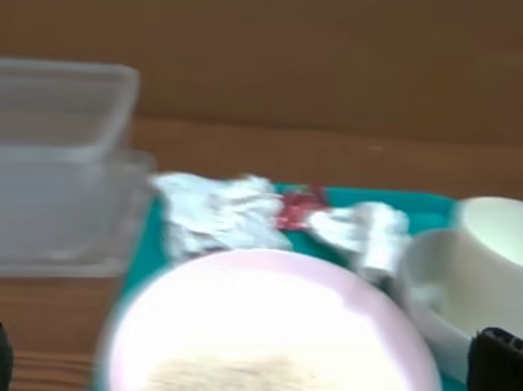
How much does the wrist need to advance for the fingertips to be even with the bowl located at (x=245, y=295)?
18.4cm

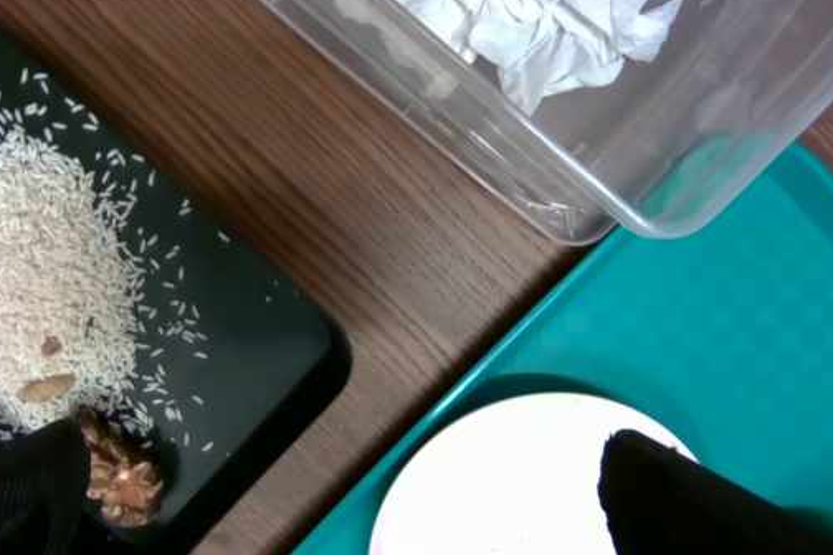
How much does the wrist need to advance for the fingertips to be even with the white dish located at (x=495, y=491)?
13.7cm

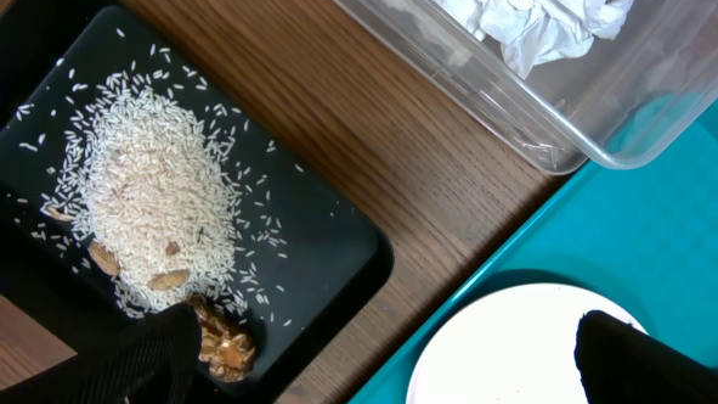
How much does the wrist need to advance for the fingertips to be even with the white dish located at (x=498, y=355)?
13.7cm

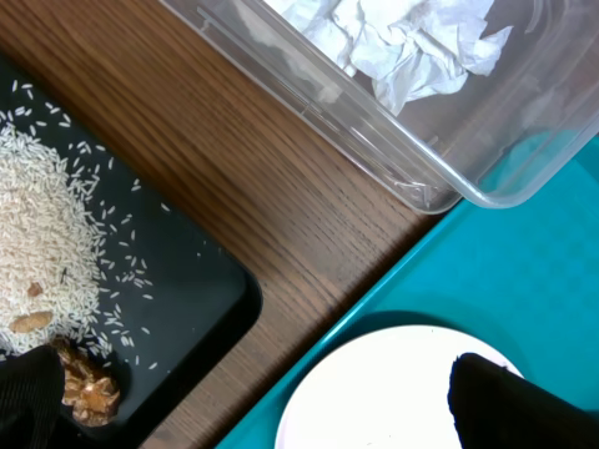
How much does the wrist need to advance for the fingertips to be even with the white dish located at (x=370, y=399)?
13.7cm

